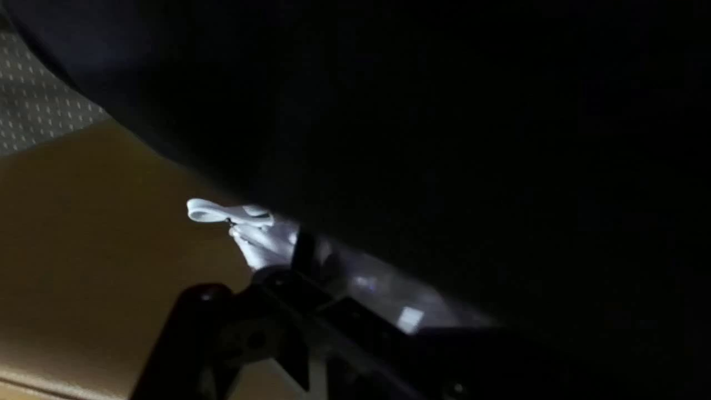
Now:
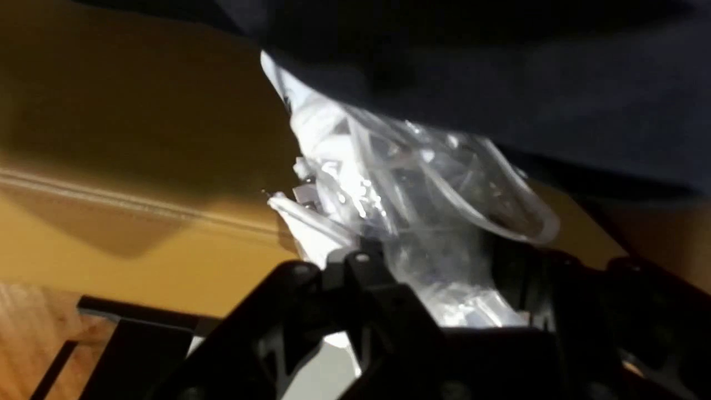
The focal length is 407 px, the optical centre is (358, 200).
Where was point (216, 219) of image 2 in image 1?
out of view
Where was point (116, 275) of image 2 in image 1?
out of view
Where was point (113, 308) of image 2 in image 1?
out of view
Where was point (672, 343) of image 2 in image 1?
on the gripper
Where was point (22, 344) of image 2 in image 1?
out of view
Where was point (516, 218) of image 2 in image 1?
moved
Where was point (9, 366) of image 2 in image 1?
out of view
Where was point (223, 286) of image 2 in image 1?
out of view
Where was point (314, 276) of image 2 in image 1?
on the gripper
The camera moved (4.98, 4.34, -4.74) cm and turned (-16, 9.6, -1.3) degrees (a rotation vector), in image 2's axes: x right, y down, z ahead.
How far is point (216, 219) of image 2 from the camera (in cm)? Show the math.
In image 1: out of view, so can't triangulate
Depth by eye ≈ 20.8 cm
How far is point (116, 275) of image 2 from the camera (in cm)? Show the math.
In image 1: out of view, so can't triangulate
Depth by eye ≈ 23.9 cm
